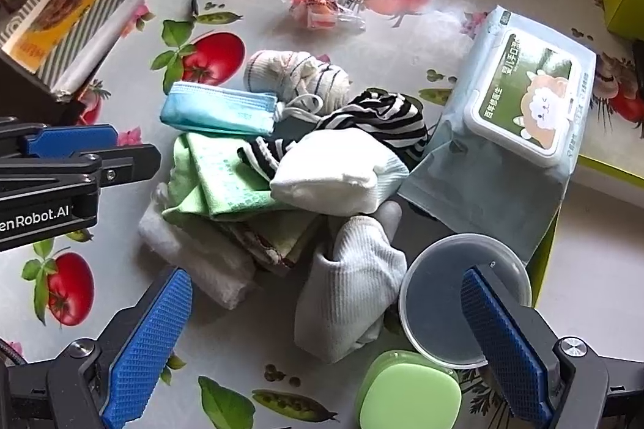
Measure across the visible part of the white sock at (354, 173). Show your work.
Physical size ≈ 7.5 cm
Edges: (281, 158), (400, 183)
Size in the image = sqrt((400 - 281)^2 + (183 - 158)^2) = 122 px
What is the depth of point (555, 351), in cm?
6.5
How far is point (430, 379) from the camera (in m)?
0.16
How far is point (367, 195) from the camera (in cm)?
19.7
